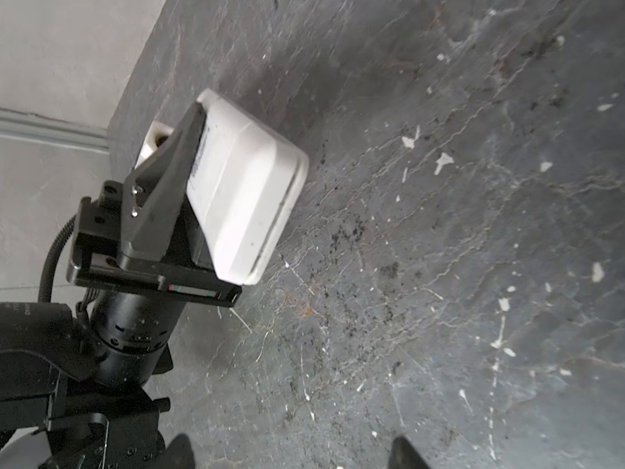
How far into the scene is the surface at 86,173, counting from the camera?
That's 28.1 inches.

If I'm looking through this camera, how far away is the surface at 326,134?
That's 10.1 inches.

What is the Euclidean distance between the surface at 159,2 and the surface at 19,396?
approx 19.7 inches

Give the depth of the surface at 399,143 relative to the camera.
About 8.4 inches.

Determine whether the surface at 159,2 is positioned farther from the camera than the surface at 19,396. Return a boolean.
true

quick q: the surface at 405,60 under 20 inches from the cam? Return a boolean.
true

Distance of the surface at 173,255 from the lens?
I'd say 7.9 inches.

